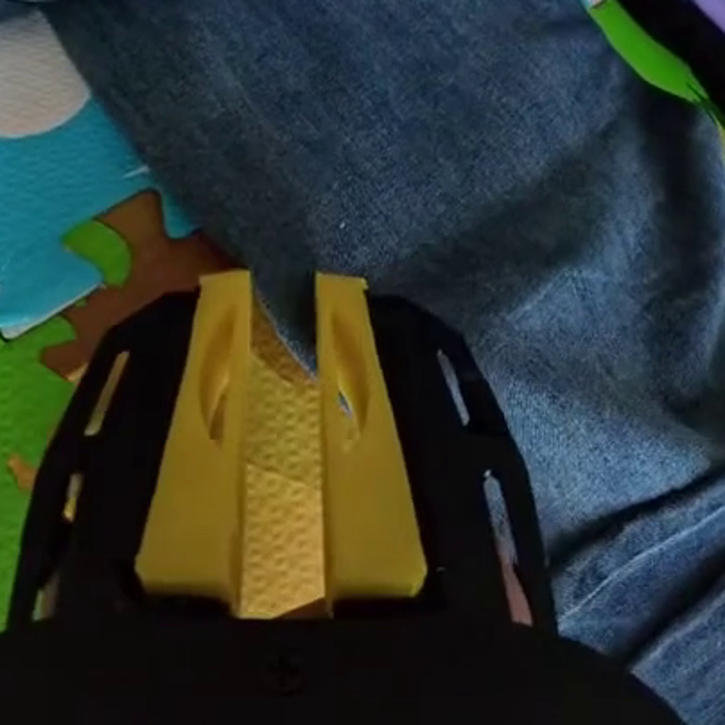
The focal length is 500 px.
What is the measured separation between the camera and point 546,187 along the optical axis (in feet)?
0.837

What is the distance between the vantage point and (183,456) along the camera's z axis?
74 millimetres

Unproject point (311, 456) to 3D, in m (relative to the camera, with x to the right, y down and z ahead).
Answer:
(-0.019, 0.037, 0.196)

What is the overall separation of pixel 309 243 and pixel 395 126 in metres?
0.081

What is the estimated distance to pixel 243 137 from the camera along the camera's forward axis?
0.665 ft

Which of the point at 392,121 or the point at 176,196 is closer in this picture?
the point at 176,196

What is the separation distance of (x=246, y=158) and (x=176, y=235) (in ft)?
0.152

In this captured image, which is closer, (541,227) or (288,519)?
(288,519)

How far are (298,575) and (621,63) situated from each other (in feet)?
1.292

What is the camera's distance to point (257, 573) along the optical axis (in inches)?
7.15

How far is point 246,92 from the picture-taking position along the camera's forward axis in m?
0.206

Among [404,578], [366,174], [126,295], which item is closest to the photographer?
[404,578]

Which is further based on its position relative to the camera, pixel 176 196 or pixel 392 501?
pixel 176 196

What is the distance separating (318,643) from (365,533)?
20 mm

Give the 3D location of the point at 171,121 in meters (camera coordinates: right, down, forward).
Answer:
(-0.084, -0.107, 0.196)

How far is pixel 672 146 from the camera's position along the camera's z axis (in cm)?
29.0

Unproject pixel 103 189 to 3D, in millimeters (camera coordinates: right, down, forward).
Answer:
(-110, -72, 186)

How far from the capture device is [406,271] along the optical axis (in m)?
0.216

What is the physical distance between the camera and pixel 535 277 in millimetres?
231

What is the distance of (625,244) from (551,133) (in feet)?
0.251

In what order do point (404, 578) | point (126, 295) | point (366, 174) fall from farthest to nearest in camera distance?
point (366, 174) > point (126, 295) > point (404, 578)

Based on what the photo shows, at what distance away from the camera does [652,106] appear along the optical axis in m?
0.304

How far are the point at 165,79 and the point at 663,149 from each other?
1.023 feet
